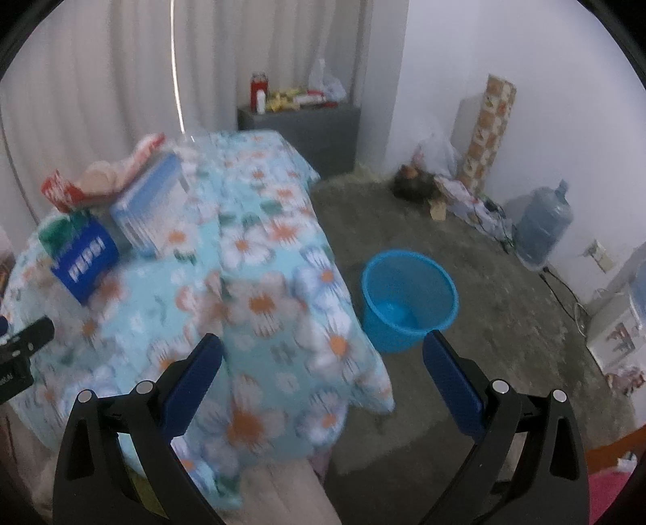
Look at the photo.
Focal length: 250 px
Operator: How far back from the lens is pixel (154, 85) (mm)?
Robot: Looks like 665 mm.
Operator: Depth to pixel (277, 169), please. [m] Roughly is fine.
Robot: That's 0.38 m.
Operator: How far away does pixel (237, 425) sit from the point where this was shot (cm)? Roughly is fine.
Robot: I'd estimate 14 cm.
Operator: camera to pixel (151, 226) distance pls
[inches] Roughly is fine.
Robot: 8 in.
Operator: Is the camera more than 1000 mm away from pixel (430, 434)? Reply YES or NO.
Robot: NO
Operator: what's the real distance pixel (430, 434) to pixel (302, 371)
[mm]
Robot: That's roughly 599 mm.
